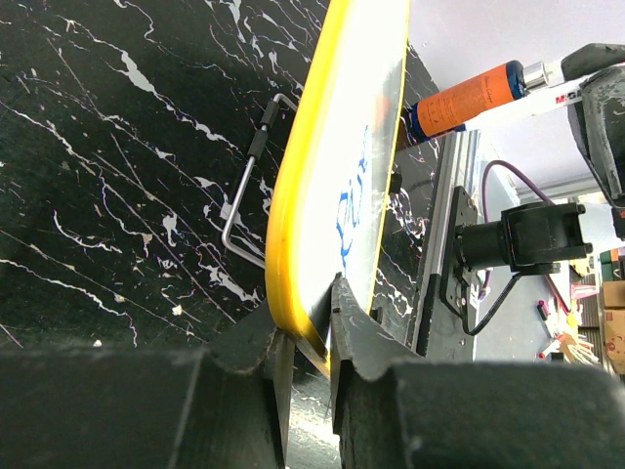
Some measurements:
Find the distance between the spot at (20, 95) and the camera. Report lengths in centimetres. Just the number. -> 19.9
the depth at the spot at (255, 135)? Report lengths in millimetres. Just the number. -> 311
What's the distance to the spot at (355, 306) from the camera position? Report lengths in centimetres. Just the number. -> 10.9
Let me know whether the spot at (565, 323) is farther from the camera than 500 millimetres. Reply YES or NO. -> YES
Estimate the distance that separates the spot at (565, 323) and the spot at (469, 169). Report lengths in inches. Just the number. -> 21.1
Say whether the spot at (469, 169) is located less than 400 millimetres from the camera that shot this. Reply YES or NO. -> NO
